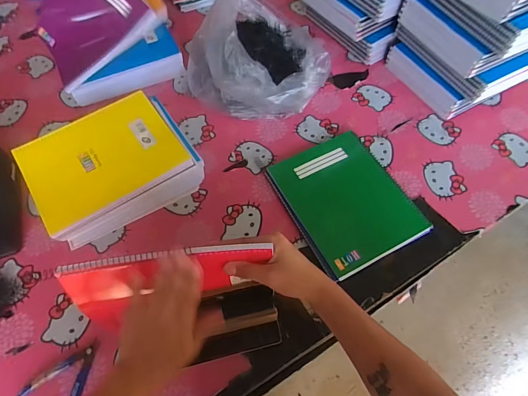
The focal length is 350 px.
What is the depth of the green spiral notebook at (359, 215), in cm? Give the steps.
Edge pixels: (314, 146), (383, 258)
Actual span ≈ 24.5 cm
Apparent span = √((383 − 314)² + (258 − 146)²) = 132 px
Distance = focal length × actual span / apparent span = 350 × 24.5 / 132 = 65.0 cm
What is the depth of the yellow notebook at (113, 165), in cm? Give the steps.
Edge pixels: (33, 200), (177, 134)
Actual span ≈ 27.7 cm
Apparent span = √((177 − 33)² + (200 − 134)²) = 158 px
Distance = focal length × actual span / apparent span = 350 × 27.7 / 158 = 61.4 cm
